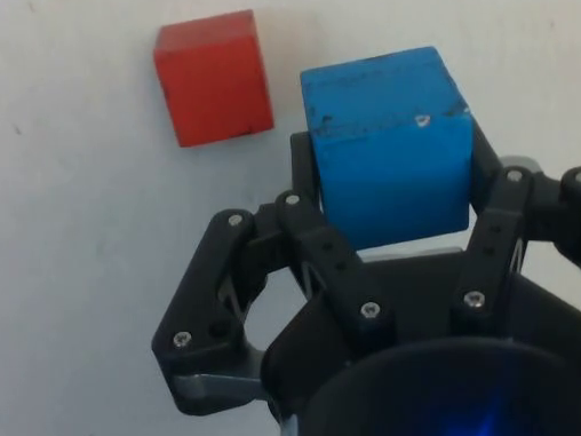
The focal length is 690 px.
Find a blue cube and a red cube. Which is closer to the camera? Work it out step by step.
Blue cube: pixel (388, 142), depth ≈ 20.0 cm
Red cube: pixel (213, 77), depth ≈ 33.1 cm
Depths: 20.0 < 33.1
Closer: blue cube
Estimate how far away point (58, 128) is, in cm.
39.3
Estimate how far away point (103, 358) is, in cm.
48.3
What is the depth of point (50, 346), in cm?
47.3
